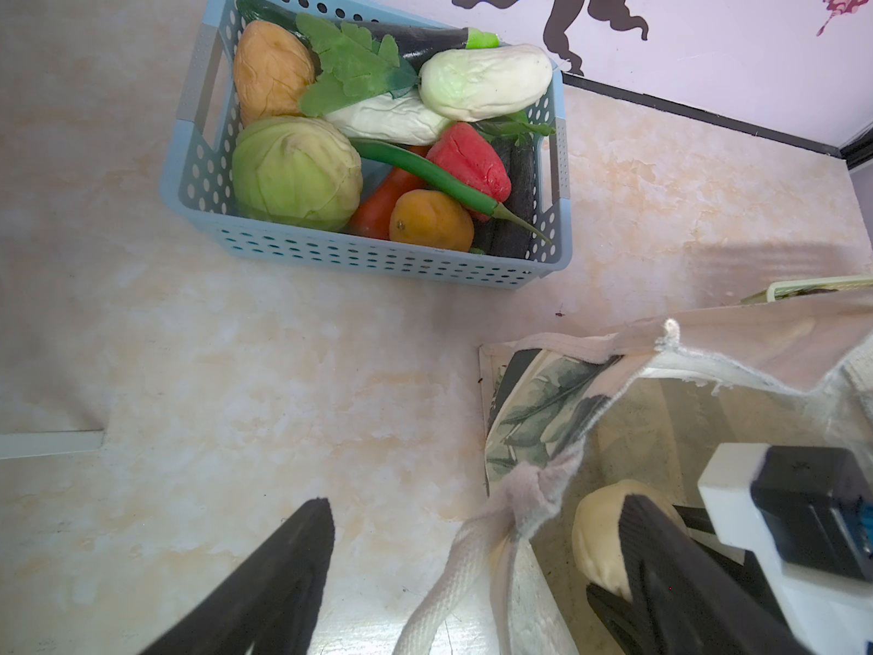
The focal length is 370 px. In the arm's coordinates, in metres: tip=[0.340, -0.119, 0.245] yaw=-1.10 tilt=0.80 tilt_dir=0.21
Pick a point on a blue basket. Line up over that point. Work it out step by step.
Blue basket: at (374, 261)
Going straight down, the gripper lands at: (398, 462)
Offset right in the picture ≈ -0.032 m
Offset up in the picture ≈ 0.149 m
Picture right, in the arm's axes = (cos(yaw), sin(yaw)) = (cos(-1.10), sin(-1.10)) = (0.454, -0.891)
Picture up, in the arm's axes = (-sin(yaw), cos(yaw)) = (0.891, 0.454)
Move = offset right × picture right + offset up × picture up = -0.032 × (0.454, -0.891) + 0.149 × (0.891, 0.454) = (0.118, 0.096) m
Goal = tip + move = (0.340, -0.119) + (0.118, 0.096) = (0.458, -0.023) m
Length of the move = √(0.118² + 0.096²) = 0.152 m
Lined up already (within 0.02 m)? 0.152 ≥ 0.02, so no
